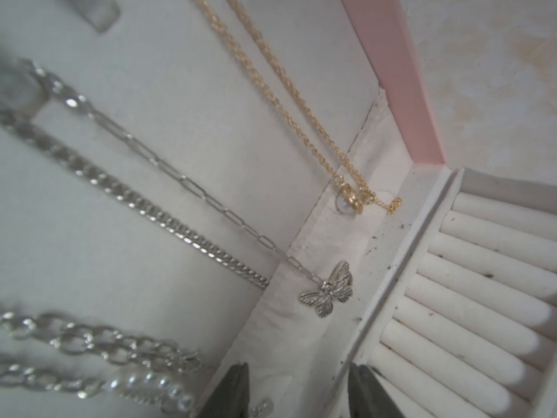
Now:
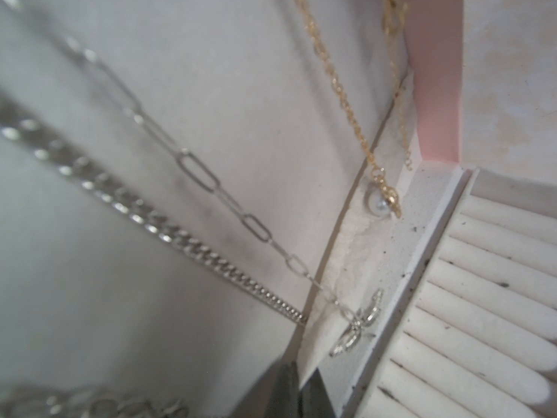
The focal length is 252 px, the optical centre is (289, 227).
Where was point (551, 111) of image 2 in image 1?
[500, 86]
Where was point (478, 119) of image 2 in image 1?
[437, 104]
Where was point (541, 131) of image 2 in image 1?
[492, 105]
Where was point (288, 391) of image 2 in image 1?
on the gripper
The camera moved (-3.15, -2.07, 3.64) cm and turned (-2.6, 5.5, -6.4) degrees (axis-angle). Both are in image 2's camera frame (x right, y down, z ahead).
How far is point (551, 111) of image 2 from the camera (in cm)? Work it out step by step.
Same point in image 1: (500, 86)
Lens distortion: small, but non-square pixels can throw off triangulation
Depth by eye ≈ 20.7 cm
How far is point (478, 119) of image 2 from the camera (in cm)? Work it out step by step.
Same point in image 1: (437, 104)
Lens distortion: small, but non-square pixels can throw off triangulation
Depth by eye ≈ 22.3 cm
